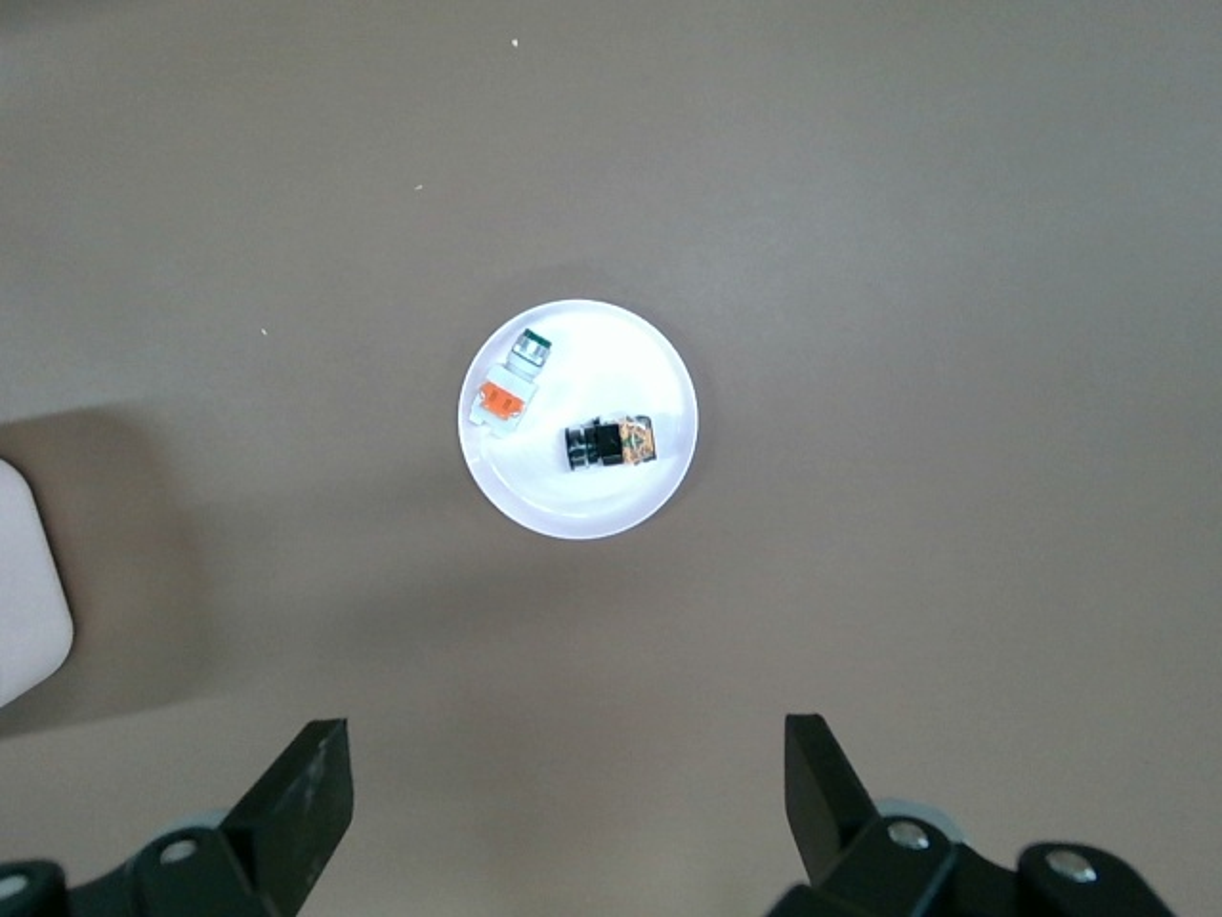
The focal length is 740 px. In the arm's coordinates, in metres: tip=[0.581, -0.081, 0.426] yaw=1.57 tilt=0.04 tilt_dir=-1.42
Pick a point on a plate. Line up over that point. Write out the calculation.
Plate: pixel (613, 367)
Going straight down, the gripper lands at: (618, 470)
Error right in the picture: about -0.003 m
Error up in the picture: about 0.081 m
Picture right, in the arm's axes = (cos(yaw), sin(yaw)) = (cos(1.57), sin(1.57)) = (0.001, 1.000)
Picture up, in the arm's axes = (-sin(yaw), cos(yaw)) = (-1.000, 0.001)
Move = error right * picture right + error up * picture up = -0.003 * (0.001, 1.000) + 0.081 * (-1.000, 0.001) = (-0.081, -0.003) m
Goal = tip + move = (0.581, -0.081) + (-0.081, -0.003) = (0.500, -0.084) m
Distance to move = sqrt((-0.081)^2 + (-0.003)^2) = 0.081 m
Lined up before moving (within 0.02 m)? 0.081 >= 0.02, so no
